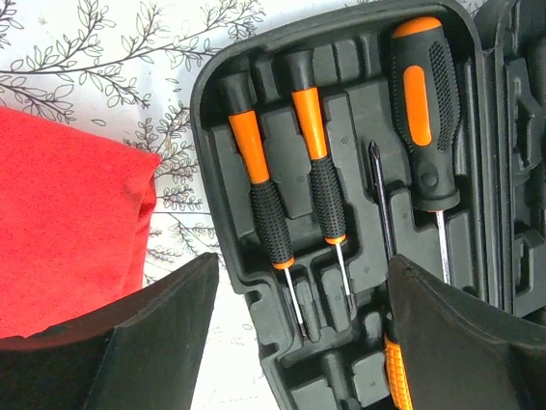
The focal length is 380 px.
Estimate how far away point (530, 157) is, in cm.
21.6
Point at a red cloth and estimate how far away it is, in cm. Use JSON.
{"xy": [78, 197], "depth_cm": 14.7}
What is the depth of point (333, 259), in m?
0.199
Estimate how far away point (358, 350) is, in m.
0.229
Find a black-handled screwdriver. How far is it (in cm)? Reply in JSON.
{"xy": [268, 214], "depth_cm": 17.6}
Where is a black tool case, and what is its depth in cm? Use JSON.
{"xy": [326, 377], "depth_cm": 22.2}
